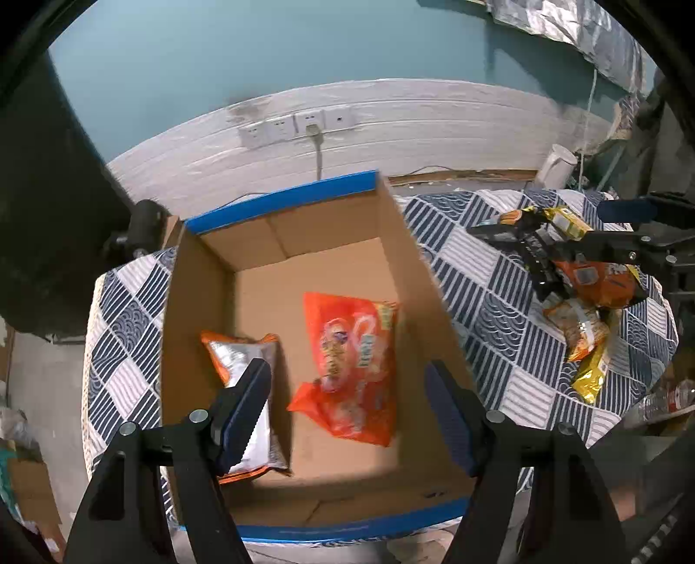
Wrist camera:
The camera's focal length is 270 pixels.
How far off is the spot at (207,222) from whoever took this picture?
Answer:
26.4cm.
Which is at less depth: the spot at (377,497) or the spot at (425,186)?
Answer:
The spot at (377,497).
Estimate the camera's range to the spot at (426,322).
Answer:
22.2cm.
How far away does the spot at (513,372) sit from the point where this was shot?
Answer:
24.9cm.
